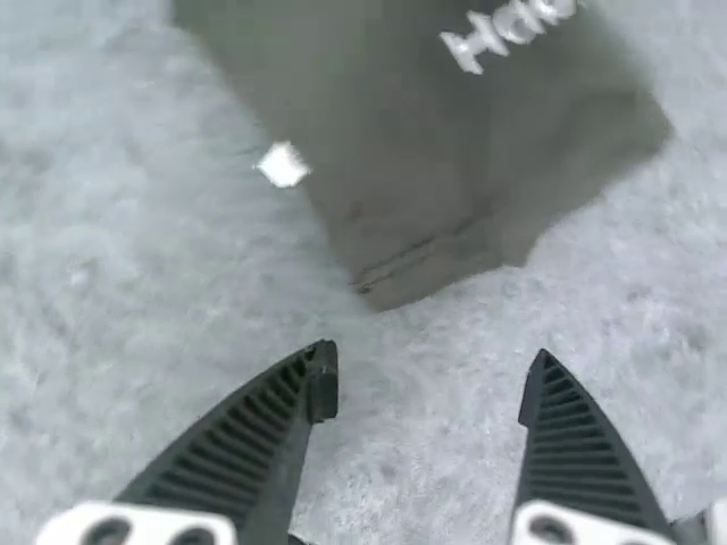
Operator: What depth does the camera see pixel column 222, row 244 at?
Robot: Pixel column 222, row 244 has a depth from the camera of 25.2 centimeters.
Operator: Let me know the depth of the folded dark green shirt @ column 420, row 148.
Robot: The camera is separated from the folded dark green shirt @ column 420, row 148 by 22.5 centimeters.
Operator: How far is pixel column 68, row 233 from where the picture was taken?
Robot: The distance between the camera and pixel column 68, row 233 comes out to 24.6 centimeters.
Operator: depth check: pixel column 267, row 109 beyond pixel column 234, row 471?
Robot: yes
